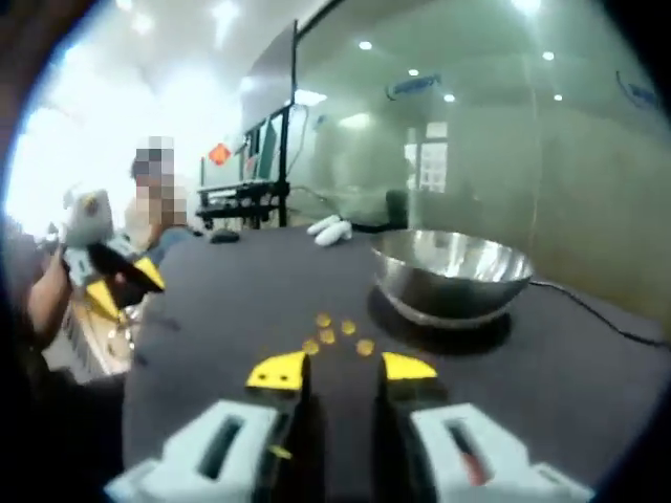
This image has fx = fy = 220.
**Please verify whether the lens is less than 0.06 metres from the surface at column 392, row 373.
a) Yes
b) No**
b) No

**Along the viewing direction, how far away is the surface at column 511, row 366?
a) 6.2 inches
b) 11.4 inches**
a) 6.2 inches

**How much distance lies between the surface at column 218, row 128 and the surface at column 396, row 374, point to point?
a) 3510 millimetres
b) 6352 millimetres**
a) 3510 millimetres

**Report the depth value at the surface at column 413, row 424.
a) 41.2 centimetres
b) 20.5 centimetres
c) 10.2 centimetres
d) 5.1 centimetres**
d) 5.1 centimetres

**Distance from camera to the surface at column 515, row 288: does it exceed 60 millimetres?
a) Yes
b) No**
a) Yes

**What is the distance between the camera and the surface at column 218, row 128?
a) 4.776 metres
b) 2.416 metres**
b) 2.416 metres

